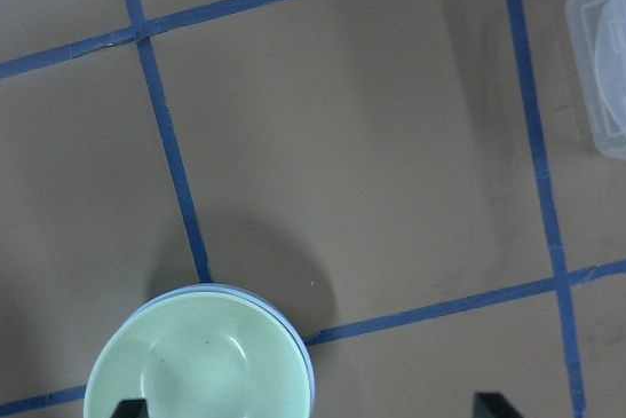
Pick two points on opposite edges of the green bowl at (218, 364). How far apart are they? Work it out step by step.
Physical size: about 13.9 cm
Opposite edges: (87, 387), (314, 387)
Size in pixels = 314 - 87 = 227 px
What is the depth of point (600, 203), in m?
0.369
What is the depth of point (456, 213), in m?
0.373
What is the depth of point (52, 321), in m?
0.394
